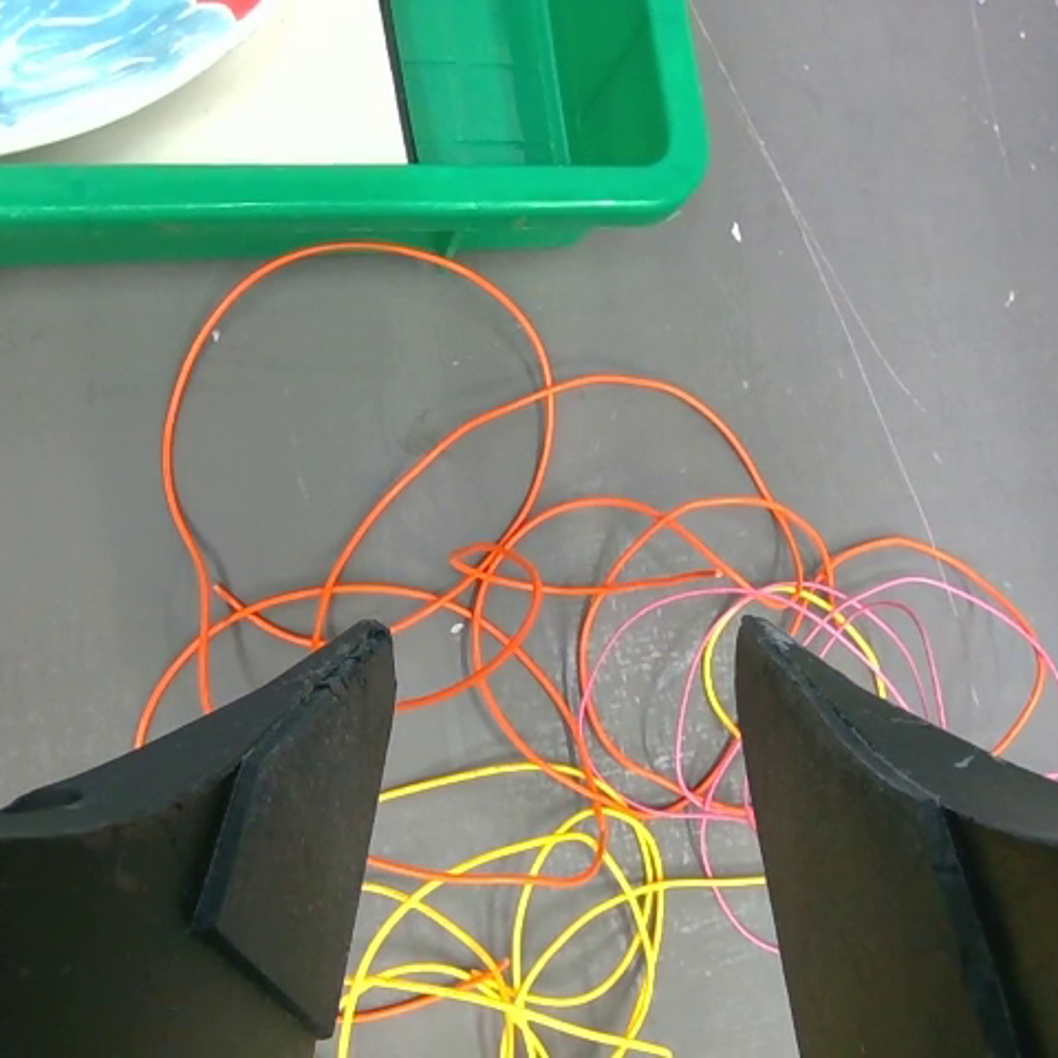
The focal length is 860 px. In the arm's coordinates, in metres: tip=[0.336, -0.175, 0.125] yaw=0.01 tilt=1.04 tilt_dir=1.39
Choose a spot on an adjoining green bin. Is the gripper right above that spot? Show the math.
Adjoining green bin: at (556, 115)
Where the gripper would land: (456, 644)
Gap right in the picture ≈ 0.027 m
Gap up in the picture ≈ 0.164 m
Picture right, in the arm's axes = (cos(yaw), sin(yaw)) = (cos(0.01), sin(0.01)) = (1.000, 0.010)
Picture up, in the arm's axes = (-sin(yaw), cos(yaw)) = (-0.010, 1.000)
Move = gap right × picture right + gap up × picture up = 0.027 × (1.000, 0.010) + 0.164 × (-0.010, 1.000) = (0.025, 0.164) m
New position = tip + move = (0.336, -0.175) + (0.025, 0.164) = (0.361, -0.011) m
Distance to move = √(0.025² + 0.164²) = 0.166 m
Lined up (within 0.02 m)? 0.166 ≥ 0.02, so no
